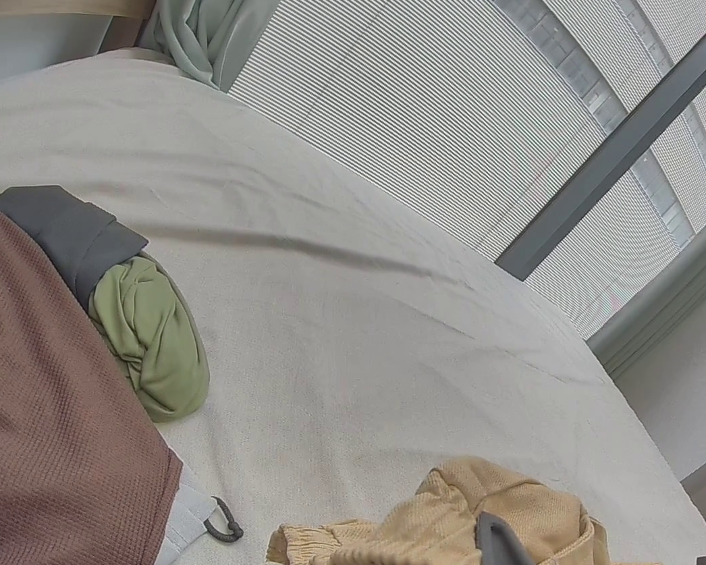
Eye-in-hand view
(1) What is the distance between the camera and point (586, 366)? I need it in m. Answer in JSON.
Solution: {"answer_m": 0.983}
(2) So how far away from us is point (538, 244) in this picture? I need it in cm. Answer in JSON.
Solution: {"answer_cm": 134.6}
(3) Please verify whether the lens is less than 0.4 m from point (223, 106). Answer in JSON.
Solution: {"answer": false}
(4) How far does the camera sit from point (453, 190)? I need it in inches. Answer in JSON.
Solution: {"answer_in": 51.7}
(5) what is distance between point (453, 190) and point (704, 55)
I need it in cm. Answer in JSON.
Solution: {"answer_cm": 129.7}
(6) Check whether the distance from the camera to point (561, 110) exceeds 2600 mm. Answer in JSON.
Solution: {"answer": false}
